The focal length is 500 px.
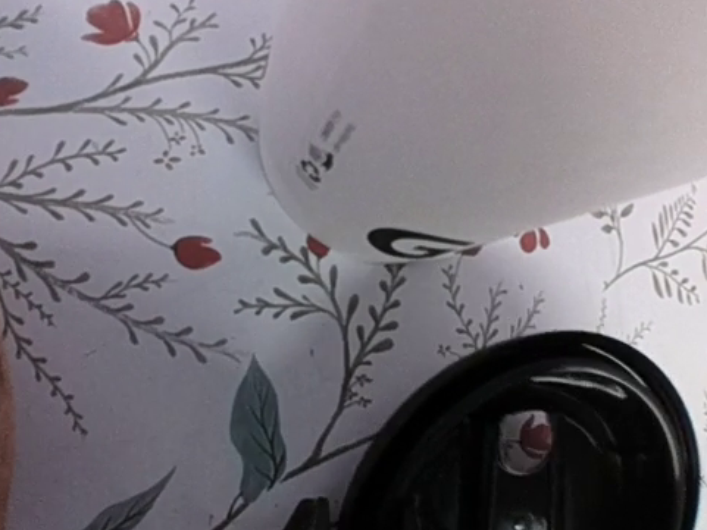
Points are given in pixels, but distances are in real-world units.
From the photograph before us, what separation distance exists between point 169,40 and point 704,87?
0.12 m

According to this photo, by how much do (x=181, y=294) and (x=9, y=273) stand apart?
0.122 ft

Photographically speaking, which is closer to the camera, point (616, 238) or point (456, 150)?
point (456, 150)

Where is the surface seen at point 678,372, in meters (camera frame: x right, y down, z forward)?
(0.118, 0.039, 0.153)

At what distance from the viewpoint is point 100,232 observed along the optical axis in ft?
0.31

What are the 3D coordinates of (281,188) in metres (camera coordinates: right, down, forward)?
(-0.015, -0.016, 0.104)

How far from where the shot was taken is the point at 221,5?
11.9cm

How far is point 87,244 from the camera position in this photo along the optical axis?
9.4 cm

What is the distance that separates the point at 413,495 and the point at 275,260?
57mm

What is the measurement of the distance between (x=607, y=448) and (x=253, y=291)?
8.6 cm

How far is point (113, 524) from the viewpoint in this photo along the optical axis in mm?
81

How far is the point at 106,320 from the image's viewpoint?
0.300ft

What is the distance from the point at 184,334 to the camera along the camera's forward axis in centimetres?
9.7

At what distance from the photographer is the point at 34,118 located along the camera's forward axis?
0.09m

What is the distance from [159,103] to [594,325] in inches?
5.34

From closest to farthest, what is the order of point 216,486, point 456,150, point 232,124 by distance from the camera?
1. point 456,150
2. point 216,486
3. point 232,124

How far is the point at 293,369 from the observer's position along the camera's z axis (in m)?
0.10

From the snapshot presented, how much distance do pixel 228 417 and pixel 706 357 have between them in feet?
0.59

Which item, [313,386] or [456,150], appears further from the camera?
[313,386]

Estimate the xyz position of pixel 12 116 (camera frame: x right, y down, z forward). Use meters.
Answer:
(-0.077, -0.034, 0.092)

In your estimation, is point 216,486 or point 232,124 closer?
point 216,486

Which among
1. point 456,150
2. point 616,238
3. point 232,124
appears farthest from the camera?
point 616,238

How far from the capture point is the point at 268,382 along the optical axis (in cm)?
10.1
